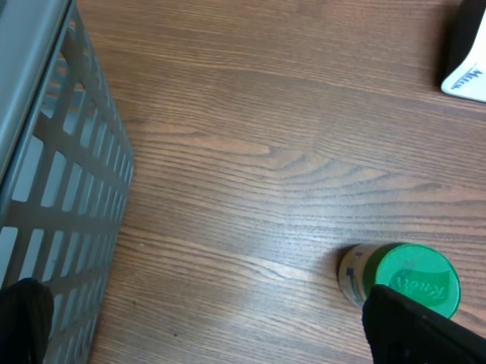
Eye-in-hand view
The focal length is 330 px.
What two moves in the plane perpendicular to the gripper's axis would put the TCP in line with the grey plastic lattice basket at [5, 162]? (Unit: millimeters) The gripper should go 50 millimeters to the left and 40 millimeters up.
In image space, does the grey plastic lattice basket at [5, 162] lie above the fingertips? Yes.
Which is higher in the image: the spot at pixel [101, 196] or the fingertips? The spot at pixel [101, 196] is higher in the image.
